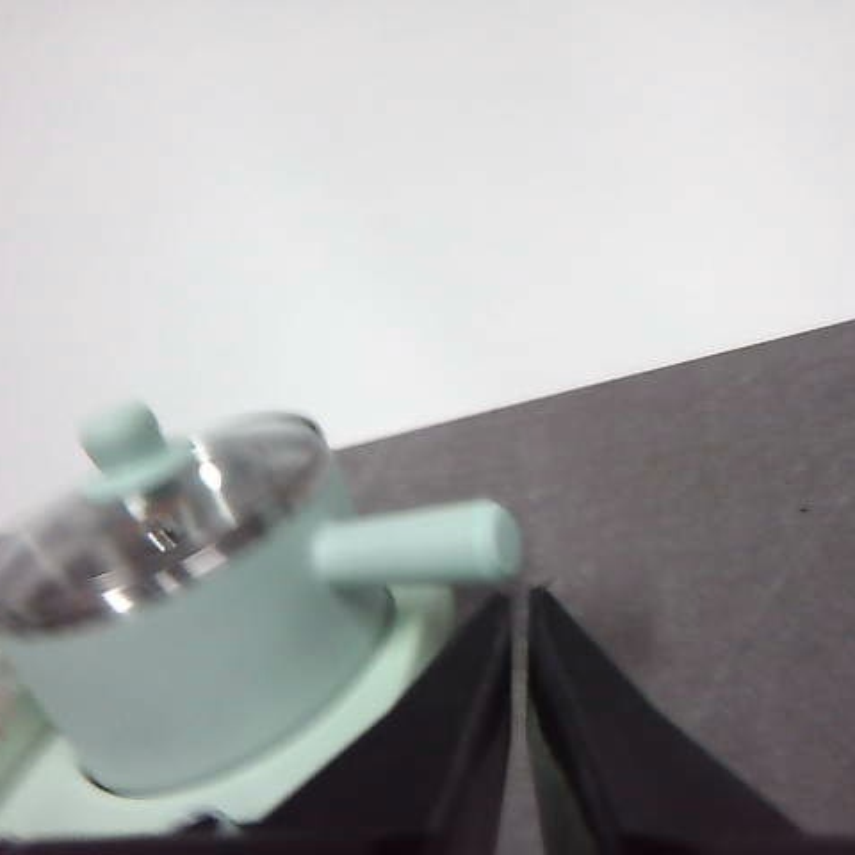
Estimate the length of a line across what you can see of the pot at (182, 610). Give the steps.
Real span ≈ 15.5 cm
Edge pixels: (125, 407), (334, 693)
Apparent span = √((334 - 125)² + (693 - 407)²) = 354 px
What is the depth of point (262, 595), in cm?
31.7
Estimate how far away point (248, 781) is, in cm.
31.6
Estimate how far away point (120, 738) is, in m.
0.318
